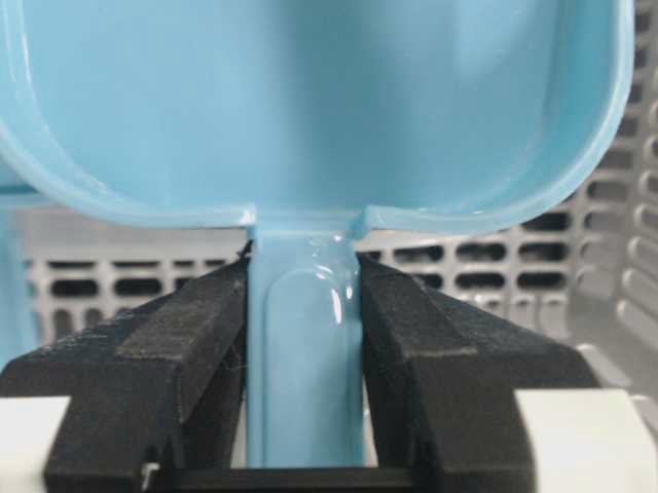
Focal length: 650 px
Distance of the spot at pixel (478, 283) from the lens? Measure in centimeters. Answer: The camera is 31.0 centimeters from the spot at pixel (478, 283).
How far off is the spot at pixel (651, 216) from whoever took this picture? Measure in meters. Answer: About 0.275 meters.
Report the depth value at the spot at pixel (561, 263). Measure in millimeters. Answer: The depth is 305 millimeters.
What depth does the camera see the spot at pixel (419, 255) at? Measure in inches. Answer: I'd say 12.0 inches.
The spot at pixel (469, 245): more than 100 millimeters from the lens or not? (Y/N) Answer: Y.
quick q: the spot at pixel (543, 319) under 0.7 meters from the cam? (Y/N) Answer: Y.
